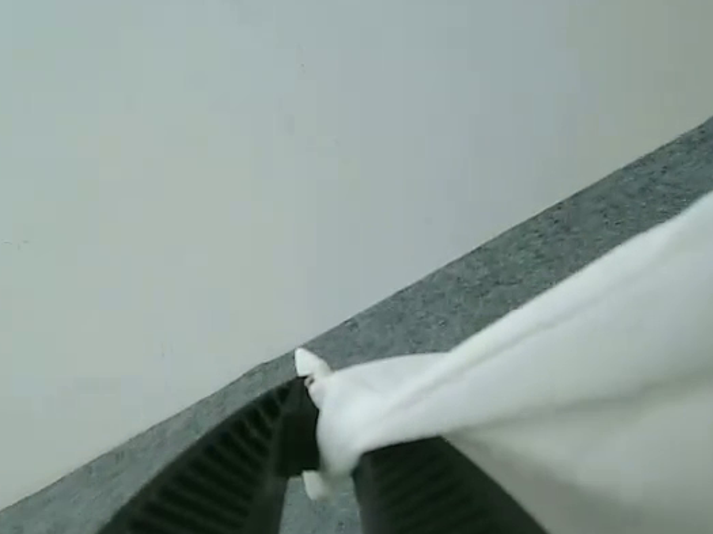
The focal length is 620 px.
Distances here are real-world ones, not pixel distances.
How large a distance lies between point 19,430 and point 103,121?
9.65 inches

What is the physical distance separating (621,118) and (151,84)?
0.323 metres

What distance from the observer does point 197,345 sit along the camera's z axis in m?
0.464

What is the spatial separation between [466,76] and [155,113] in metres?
0.207

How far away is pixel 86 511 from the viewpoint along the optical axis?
1.351 feet

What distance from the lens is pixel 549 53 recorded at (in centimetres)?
43.0

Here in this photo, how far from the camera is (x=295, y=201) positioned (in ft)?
1.418

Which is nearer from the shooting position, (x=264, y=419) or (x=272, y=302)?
(x=264, y=419)

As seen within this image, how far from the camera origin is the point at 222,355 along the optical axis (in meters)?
0.473

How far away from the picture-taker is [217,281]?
44.5cm

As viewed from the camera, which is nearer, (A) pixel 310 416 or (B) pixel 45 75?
(A) pixel 310 416

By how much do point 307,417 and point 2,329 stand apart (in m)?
0.384

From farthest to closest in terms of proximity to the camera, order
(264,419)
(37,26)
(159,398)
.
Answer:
(159,398) > (37,26) > (264,419)

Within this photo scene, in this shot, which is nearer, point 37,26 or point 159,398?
point 37,26

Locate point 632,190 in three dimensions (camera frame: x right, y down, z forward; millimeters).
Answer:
(167, -46, 380)

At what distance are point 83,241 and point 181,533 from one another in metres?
0.366

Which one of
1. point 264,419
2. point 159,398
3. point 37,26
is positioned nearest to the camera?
point 264,419

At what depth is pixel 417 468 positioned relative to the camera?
105 millimetres

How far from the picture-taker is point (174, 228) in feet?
1.388

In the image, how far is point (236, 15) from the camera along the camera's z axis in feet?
1.221

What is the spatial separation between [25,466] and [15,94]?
0.283 m

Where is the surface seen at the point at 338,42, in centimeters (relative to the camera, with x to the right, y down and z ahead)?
(-1.1, -14.2, 39.7)

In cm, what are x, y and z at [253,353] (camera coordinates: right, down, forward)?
(-8.0, 6.8, 48.0)
